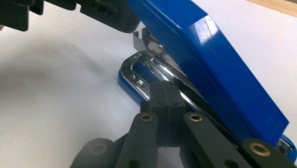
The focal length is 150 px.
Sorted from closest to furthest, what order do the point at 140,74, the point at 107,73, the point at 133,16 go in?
the point at 133,16 → the point at 140,74 → the point at 107,73

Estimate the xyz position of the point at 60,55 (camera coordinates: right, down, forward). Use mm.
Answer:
(-93, -30, 160)

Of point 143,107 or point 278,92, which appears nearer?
point 143,107

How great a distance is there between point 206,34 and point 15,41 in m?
0.212

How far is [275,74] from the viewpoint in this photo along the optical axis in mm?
140

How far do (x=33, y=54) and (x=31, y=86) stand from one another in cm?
4.5

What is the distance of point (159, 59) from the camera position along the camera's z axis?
112 millimetres

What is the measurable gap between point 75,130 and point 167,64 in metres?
0.083

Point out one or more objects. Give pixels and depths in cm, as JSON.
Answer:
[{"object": "chrome rail", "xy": [154, 63], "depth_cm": 11.5}]

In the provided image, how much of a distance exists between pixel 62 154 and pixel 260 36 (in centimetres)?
22.6

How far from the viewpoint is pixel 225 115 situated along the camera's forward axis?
0.070 meters

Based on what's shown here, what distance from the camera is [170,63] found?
10.4 cm

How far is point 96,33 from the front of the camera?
18.2cm

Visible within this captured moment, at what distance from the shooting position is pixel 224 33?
178 mm

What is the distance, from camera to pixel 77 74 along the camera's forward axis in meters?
0.144

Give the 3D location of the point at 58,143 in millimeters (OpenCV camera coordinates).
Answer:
(-63, 42, 106)

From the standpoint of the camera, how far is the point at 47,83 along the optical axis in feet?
0.453

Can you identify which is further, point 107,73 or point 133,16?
point 107,73
